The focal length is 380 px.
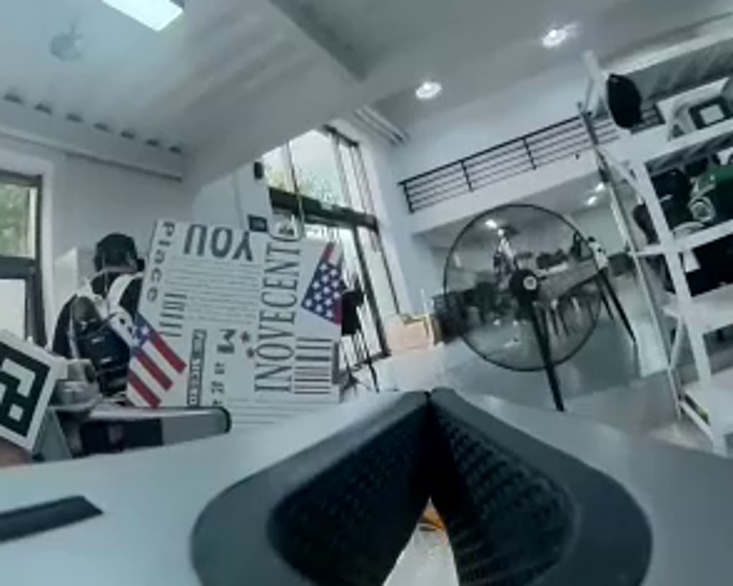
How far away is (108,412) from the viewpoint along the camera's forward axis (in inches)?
10.18

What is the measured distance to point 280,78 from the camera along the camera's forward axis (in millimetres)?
2487

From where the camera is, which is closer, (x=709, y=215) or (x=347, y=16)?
(x=709, y=215)

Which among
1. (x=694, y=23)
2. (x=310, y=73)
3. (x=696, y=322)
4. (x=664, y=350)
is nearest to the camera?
(x=696, y=322)

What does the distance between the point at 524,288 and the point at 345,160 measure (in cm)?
498.7

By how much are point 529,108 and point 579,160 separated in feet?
4.23

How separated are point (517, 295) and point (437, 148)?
5355 mm

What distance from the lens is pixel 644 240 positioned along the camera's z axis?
1.77m

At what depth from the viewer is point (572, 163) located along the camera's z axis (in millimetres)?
5336

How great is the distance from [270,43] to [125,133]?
1529mm

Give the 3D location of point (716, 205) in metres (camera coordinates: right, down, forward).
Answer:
(1.537, -0.311, 1.209)

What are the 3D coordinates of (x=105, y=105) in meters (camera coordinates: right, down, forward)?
(-1.955, -1.238, 2.308)

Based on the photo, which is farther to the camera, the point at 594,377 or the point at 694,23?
the point at 694,23

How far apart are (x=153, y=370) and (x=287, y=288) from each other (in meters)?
0.13

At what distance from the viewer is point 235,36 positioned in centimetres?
196.1

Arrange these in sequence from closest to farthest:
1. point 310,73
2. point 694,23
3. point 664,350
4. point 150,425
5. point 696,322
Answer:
1. point 150,425
2. point 696,322
3. point 664,350
4. point 310,73
5. point 694,23

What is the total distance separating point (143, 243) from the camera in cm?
296.8

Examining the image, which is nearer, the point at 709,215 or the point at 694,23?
the point at 709,215

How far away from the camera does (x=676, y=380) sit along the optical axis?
1749 millimetres

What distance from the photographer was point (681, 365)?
5.838 feet

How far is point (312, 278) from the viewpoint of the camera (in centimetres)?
34.7

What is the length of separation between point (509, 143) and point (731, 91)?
4917mm

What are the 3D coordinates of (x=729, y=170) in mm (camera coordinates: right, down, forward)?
(1616, -468, 1161)
